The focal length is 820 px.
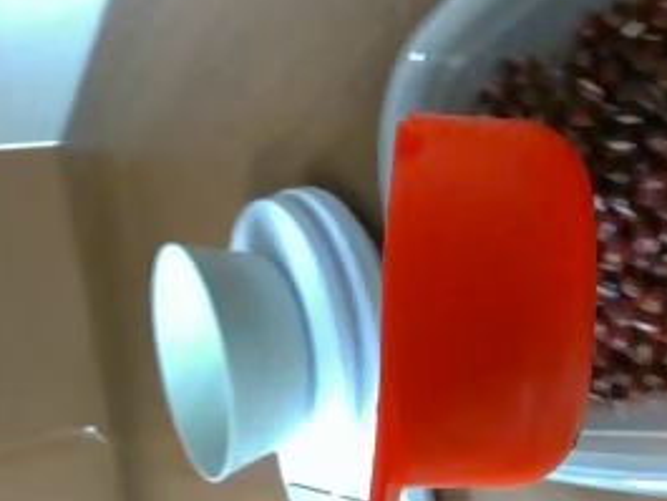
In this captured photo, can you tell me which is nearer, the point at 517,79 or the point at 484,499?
the point at 517,79

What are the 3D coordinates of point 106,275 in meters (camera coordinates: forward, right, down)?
(1.049, -0.282, 0.033)

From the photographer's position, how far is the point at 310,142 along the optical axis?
45.8 cm

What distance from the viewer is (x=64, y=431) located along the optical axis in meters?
1.153

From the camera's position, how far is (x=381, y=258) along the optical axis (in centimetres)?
39.3

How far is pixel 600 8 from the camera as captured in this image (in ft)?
0.620

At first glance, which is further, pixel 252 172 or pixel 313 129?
pixel 252 172

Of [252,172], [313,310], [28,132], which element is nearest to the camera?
[313,310]

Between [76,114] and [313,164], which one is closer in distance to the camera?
[313,164]

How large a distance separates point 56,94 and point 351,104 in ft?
2.449

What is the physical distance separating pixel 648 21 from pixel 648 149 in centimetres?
2.8

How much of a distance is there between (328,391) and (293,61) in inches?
7.50

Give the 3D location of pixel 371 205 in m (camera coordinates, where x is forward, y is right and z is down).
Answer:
(0.403, 0.019, -0.022)

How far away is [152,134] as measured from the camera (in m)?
0.753

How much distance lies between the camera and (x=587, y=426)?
0.615 ft

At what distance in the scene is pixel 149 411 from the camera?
932 mm

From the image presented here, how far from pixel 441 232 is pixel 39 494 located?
1.151m

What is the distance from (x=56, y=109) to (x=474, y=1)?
100.2cm

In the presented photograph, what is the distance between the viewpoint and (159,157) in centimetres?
74.6

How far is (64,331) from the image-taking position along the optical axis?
1186 millimetres

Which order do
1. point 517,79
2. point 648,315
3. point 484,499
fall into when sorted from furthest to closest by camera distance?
point 484,499, point 517,79, point 648,315

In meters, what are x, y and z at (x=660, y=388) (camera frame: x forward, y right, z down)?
(0.184, 0.077, 0.032)

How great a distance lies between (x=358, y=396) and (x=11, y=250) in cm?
93.4
